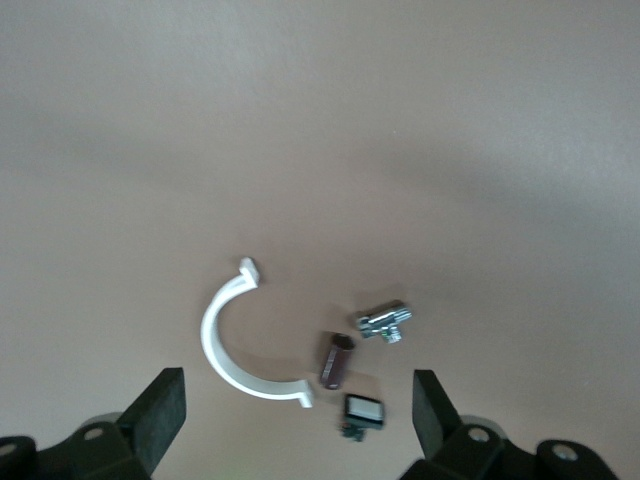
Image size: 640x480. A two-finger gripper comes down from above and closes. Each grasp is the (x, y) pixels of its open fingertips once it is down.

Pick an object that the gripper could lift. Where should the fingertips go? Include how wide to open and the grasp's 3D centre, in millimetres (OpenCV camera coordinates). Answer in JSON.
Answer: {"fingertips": [[358, 334], [413, 305]], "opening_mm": 72, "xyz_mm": [72, 87, 446]}

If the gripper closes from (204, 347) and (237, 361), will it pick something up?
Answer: No

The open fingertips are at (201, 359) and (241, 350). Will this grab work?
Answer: Yes

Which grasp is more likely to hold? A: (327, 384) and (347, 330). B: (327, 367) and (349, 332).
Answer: A

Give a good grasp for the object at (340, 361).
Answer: [[316, 353], [355, 362]]

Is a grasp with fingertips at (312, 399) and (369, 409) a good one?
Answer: No

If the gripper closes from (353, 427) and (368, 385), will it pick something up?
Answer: No

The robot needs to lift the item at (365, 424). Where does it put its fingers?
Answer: [[337, 409], [388, 405]]

